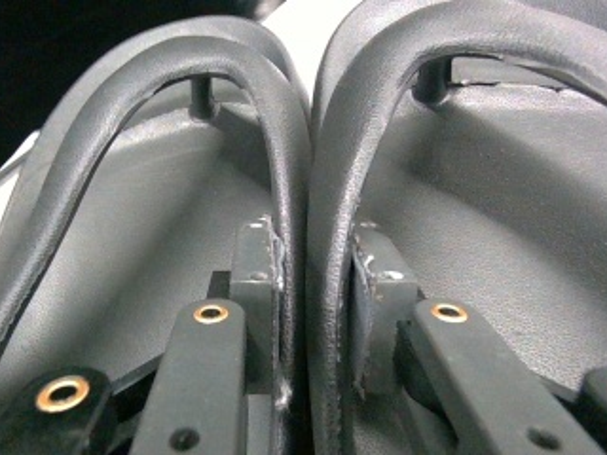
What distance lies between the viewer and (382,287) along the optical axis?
3.03 inches

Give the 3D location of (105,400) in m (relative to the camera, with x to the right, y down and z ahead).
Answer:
(-0.027, 0.024, 0.055)

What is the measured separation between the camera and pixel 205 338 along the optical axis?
0.212ft

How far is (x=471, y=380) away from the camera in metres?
0.057

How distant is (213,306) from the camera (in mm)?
73

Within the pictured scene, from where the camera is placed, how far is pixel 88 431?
0.162 feet

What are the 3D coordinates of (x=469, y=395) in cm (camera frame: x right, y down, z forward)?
(2.1, 2.2, 5.5)

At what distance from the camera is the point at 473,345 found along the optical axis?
2.55 inches

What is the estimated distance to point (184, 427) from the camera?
48 mm

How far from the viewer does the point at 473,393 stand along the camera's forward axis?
5.5 cm

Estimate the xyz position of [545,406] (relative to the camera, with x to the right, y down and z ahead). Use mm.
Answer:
(30, 22, 53)

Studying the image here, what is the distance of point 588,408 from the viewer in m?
0.059
